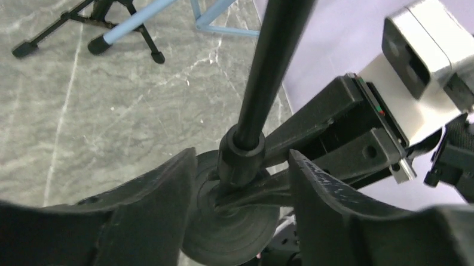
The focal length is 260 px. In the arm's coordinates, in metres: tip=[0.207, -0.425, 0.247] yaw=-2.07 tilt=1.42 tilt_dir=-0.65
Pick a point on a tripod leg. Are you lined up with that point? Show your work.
Tripod leg: at (27, 46)
Going straight down, the gripper lands at: (103, 201)
Gap right in the image ≈ -0.118 m
Gap up in the image ≈ 0.139 m
Image right, in the arm's axes = (cos(yaw), sin(yaw)) = (cos(-2.07), sin(-2.07)) = (-0.479, -0.878)
Image up, in the arm's axes = (-sin(yaw), cos(yaw)) = (0.878, -0.479)
Move = gap right · image right + gap up · image up = -0.118 · (-0.479, -0.878) + 0.139 · (0.878, -0.479) = (0.179, 0.037) m
Goal = tip + move = (0.207, -0.425) + (0.179, 0.037) = (0.386, -0.388) m
Distance to move = √(0.179² + 0.037²) = 0.183 m
Lined up (within 0.02 m)? 0.183 ≥ 0.02, so no
